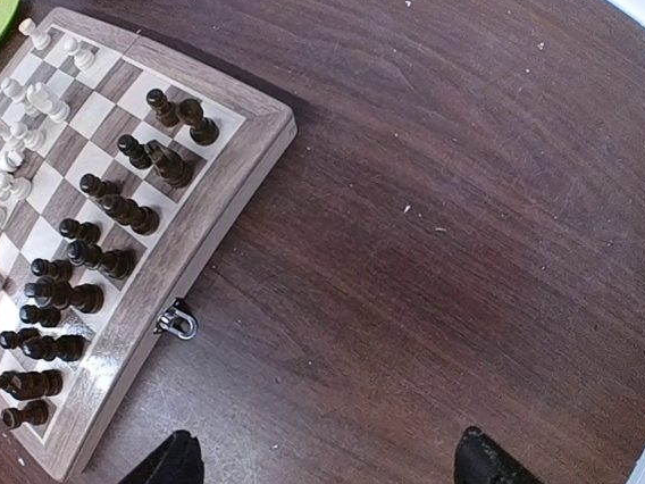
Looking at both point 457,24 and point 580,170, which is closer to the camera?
point 580,170

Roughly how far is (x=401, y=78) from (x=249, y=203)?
0.133 meters

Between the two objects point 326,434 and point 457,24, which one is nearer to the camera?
point 326,434

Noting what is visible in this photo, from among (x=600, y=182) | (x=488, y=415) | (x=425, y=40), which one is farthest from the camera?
(x=425, y=40)

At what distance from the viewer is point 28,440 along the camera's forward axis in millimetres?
183

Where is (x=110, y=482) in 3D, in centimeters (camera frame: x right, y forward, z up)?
(-14.5, 20.0, -16.4)

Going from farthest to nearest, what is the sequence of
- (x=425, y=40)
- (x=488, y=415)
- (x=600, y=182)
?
(x=425, y=40)
(x=600, y=182)
(x=488, y=415)

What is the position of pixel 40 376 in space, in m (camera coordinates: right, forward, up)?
(-0.166, 0.175, -0.079)

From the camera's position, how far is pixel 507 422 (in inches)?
7.79

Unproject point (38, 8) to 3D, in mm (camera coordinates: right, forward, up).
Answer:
(-320, 296, 264)

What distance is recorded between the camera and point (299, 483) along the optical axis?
0.648 feet

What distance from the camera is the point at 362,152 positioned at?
0.773 ft

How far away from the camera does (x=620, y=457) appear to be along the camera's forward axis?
0.184 meters

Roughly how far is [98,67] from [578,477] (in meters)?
0.448

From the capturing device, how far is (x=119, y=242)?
0.678 feet

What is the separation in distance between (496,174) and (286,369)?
177mm

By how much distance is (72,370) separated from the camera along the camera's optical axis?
19.3 cm

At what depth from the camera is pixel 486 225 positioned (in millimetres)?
222

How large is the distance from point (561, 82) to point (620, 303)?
170 mm

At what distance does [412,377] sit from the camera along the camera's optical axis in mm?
207

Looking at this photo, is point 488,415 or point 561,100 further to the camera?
point 561,100

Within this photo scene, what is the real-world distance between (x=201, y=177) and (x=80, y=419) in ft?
0.549

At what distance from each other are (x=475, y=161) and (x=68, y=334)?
0.278 metres
